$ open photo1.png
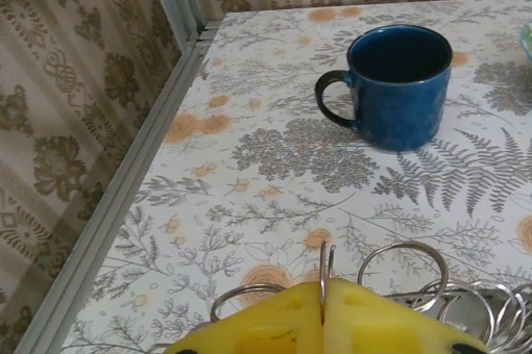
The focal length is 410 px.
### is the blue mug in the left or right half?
right

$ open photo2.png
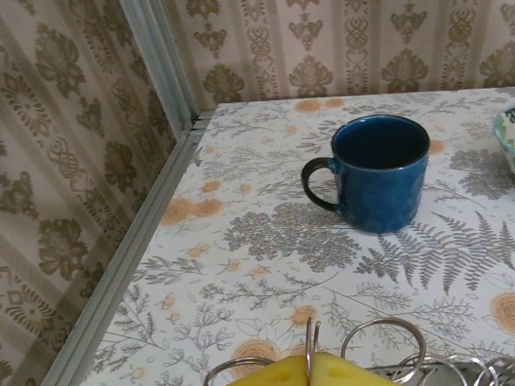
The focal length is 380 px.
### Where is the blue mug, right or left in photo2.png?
right

